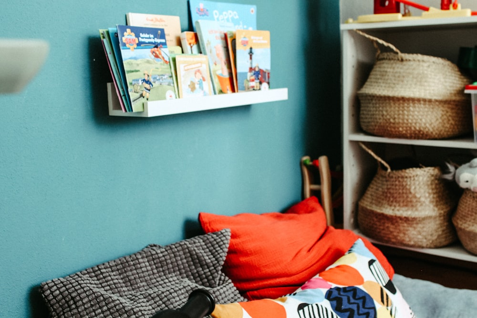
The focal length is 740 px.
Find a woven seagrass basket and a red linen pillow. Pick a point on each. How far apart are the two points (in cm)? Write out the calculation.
Woven seagrass basket: pixel (413, 96), depth ≈ 217.1 cm
Red linen pillow: pixel (282, 248), depth ≈ 199.8 cm
Gap in the image plane ≈ 58.1 cm
Depth gap = 217.1 − 199.8 = 17.3 cm
Distance = √(gap in the image plane² + depth gap²) = √(58.1² + 17.3²) = 60.6 cm
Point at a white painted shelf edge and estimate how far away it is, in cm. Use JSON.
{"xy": [197, 103], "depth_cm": 181.6}
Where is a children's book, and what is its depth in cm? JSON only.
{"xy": [145, 64], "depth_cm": 171.8}
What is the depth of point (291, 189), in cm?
242.5
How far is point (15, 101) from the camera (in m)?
1.568
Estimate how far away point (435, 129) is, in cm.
219.3
